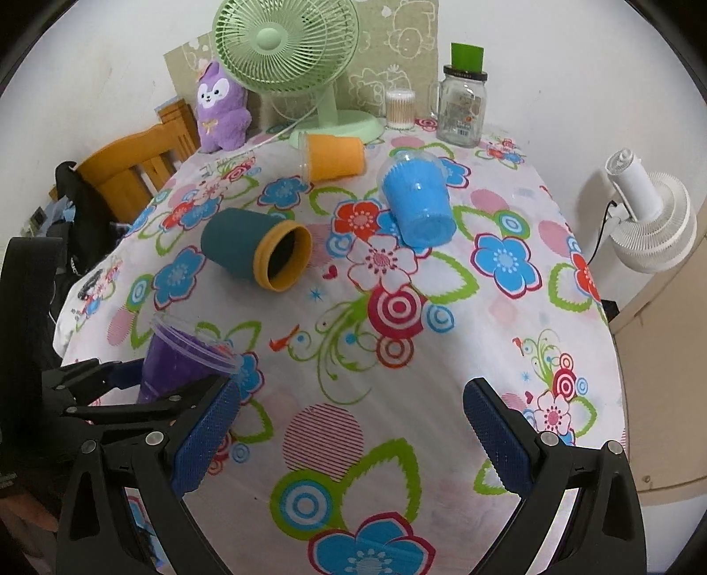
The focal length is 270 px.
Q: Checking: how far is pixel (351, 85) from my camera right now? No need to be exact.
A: About 43 cm.
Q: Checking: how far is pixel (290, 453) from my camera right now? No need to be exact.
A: About 17 cm.
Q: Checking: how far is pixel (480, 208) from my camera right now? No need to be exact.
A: About 29 cm.
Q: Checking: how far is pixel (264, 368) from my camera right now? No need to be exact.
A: About 21 cm.
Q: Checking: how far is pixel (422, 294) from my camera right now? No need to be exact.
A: About 23 cm.
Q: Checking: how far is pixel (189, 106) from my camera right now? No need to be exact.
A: About 45 cm.
